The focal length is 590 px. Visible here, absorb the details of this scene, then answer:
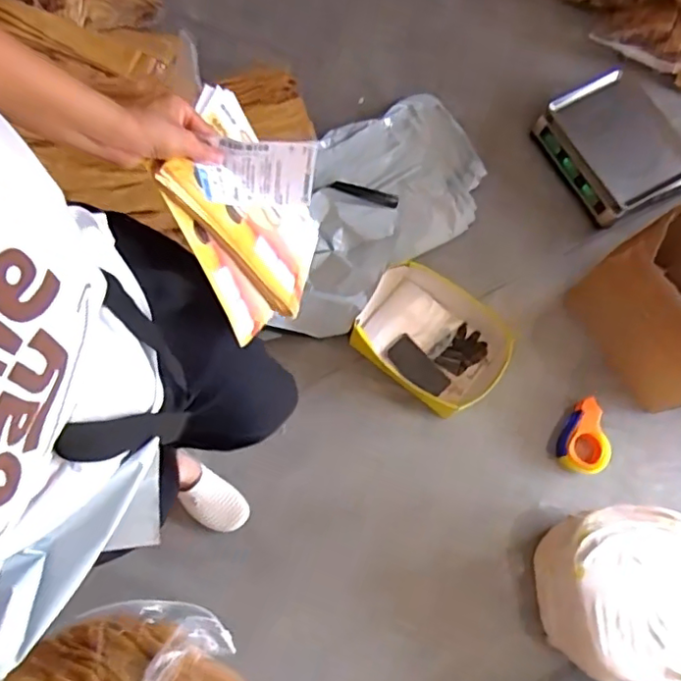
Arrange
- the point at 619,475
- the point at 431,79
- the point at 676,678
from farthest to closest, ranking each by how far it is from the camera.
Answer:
1. the point at 431,79
2. the point at 619,475
3. the point at 676,678

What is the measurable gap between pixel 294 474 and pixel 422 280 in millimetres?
536

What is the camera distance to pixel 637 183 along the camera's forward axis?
139.3 centimetres

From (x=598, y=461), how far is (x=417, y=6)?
1.267 meters

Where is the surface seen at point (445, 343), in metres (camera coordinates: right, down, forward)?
(0.243, 0.008, 1.369)

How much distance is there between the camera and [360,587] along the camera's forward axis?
1.255 metres

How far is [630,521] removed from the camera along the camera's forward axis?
110.0 cm

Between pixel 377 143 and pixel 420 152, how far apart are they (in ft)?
0.364

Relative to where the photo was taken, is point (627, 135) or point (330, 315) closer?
point (330, 315)

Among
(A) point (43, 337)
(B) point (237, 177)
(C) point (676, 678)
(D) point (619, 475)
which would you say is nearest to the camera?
(A) point (43, 337)

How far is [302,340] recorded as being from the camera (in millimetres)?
1406

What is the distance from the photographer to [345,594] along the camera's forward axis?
1.249m

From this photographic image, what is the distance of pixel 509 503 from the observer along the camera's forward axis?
1.297m

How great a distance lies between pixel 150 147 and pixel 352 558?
1.000 meters

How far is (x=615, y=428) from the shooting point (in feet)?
4.448

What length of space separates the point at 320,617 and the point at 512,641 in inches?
15.44

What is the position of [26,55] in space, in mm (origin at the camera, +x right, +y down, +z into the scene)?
(-246, -223, 464)

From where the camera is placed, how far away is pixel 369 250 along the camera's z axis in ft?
4.538

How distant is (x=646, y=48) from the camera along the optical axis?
5.004 feet

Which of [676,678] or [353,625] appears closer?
[676,678]

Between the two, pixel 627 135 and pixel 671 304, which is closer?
pixel 671 304

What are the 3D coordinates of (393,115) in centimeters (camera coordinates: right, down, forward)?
(13.6, -57.4, 151.3)

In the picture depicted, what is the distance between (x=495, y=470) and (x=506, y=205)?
676mm
